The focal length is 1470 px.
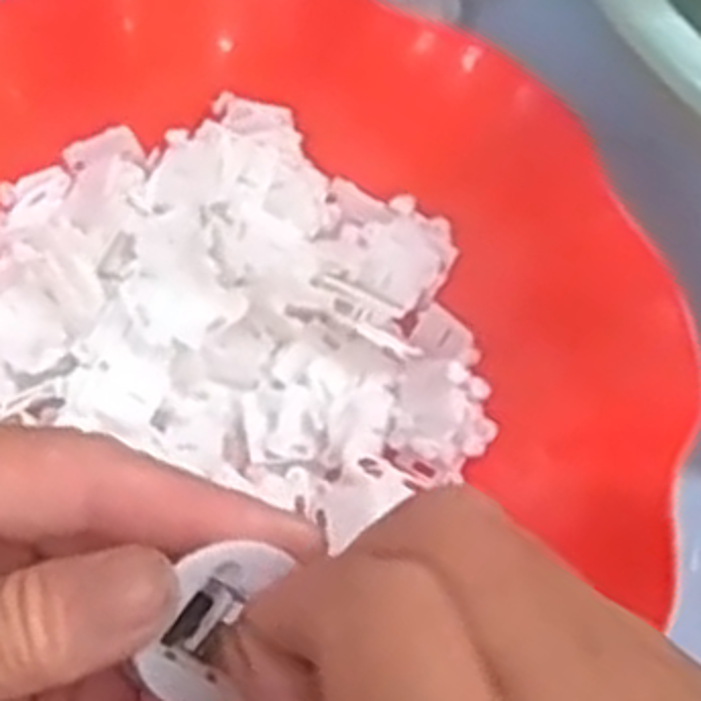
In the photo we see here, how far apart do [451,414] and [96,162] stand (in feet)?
0.393

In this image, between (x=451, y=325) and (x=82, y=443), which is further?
(x=451, y=325)

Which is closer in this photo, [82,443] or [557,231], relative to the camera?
[82,443]

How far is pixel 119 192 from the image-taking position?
15.76 inches

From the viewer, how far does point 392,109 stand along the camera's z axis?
40.9 cm

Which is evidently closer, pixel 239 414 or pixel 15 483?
pixel 15 483

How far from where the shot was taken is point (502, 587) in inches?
8.81

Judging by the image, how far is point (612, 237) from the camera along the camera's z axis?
15.04 inches

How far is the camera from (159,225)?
39.9cm

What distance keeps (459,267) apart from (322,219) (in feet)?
0.132

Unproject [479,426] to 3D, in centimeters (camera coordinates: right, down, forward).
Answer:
(3.4, 2.1, 40.8)

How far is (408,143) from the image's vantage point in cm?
41.2

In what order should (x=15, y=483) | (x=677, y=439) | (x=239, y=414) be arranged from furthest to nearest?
(x=239, y=414), (x=677, y=439), (x=15, y=483)

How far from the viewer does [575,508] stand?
15.07 inches

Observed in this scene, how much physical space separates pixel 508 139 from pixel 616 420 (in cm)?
7.8

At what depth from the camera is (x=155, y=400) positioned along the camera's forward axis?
1.264 feet

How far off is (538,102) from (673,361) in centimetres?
7.5

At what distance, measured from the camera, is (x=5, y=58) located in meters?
0.377

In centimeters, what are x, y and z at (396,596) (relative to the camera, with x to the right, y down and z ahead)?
(0.6, 3.6, 21.9)

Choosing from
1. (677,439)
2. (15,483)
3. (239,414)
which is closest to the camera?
(15,483)

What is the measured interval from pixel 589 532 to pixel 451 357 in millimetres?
67

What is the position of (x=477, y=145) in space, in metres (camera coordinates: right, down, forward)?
(0.034, -0.055, 0.403)

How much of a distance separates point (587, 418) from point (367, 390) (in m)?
0.061
